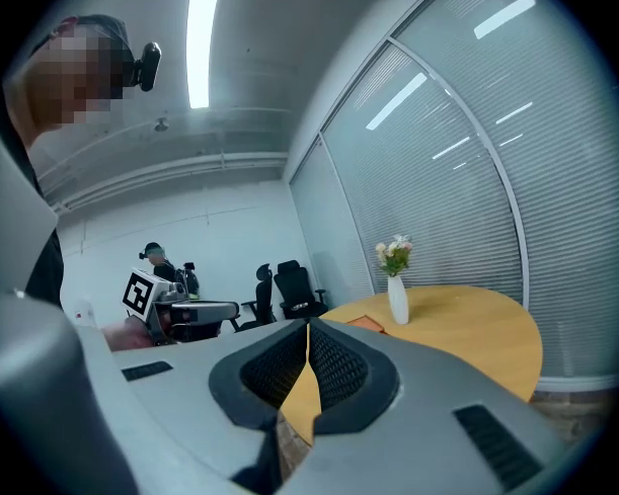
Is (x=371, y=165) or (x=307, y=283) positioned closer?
(x=371, y=165)

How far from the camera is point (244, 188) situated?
93.06 inches

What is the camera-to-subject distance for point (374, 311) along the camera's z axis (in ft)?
2.542

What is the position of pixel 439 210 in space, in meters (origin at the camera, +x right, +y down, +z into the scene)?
(0.748, -0.212, 0.715)

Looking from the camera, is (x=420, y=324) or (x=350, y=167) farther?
(x=350, y=167)

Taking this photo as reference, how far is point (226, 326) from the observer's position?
1.895 metres

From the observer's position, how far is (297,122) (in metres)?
1.730

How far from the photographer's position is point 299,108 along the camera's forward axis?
62.98 inches

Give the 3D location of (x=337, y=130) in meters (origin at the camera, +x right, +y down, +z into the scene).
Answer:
(0.272, -1.115, 1.224)

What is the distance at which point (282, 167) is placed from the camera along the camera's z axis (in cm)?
248.7

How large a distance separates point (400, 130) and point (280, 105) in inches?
84.66

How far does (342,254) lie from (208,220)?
2.027m

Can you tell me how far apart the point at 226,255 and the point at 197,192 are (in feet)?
3.854

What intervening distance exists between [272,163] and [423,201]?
2.182 meters

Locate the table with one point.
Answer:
[470,330]

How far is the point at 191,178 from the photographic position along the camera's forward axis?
2068 millimetres

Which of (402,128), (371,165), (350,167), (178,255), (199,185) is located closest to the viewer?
(402,128)

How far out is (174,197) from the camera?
191.9cm
